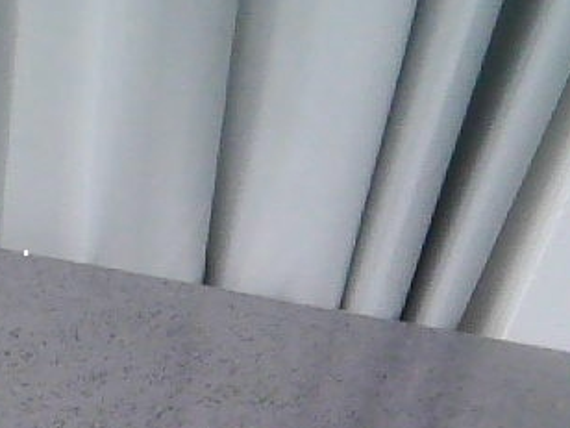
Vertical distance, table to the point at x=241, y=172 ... 3.6 inches
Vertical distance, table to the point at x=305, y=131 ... 5.3 inches
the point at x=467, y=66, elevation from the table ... 8.0 inches
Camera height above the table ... 13.7 inches
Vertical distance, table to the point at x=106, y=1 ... 7.7 inches
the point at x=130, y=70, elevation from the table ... 6.1 inches
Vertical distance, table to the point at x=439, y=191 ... 4.2 inches
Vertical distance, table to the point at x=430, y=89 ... 7.2 inches
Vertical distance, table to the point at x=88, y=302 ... 0.0 inches
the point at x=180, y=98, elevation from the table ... 5.7 inches
